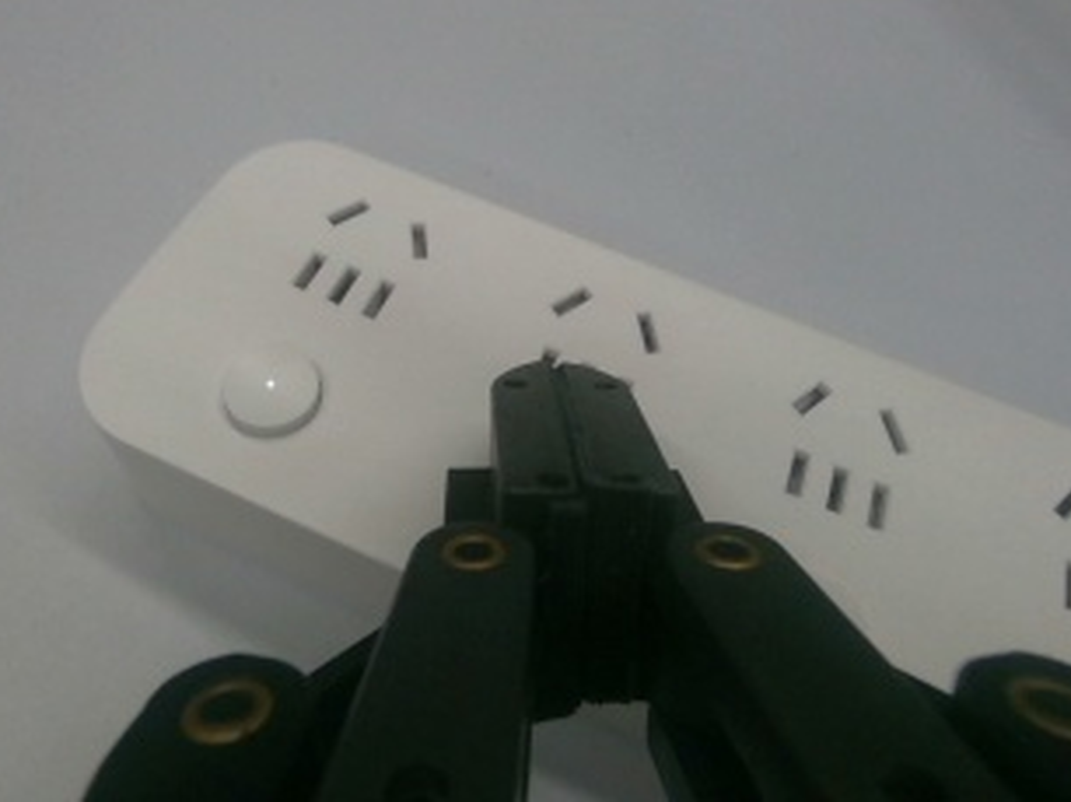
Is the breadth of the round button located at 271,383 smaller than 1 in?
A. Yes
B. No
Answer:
A
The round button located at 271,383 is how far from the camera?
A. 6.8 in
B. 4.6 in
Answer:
B
